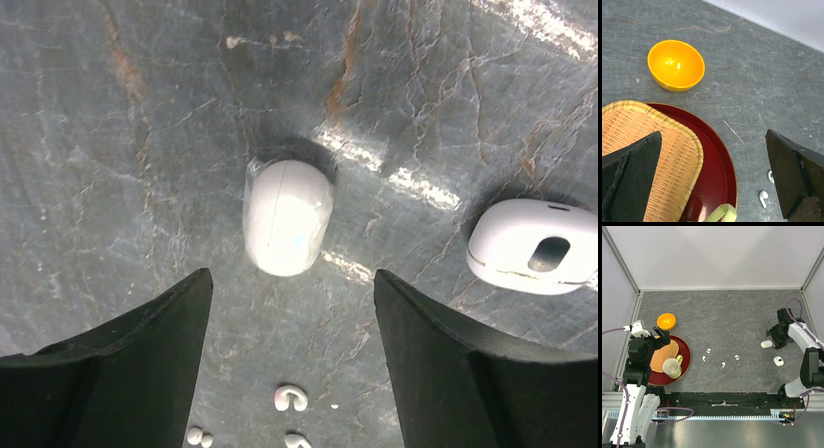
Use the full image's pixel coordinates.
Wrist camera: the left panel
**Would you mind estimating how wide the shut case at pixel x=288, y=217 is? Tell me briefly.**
Close to 4.2 cm.

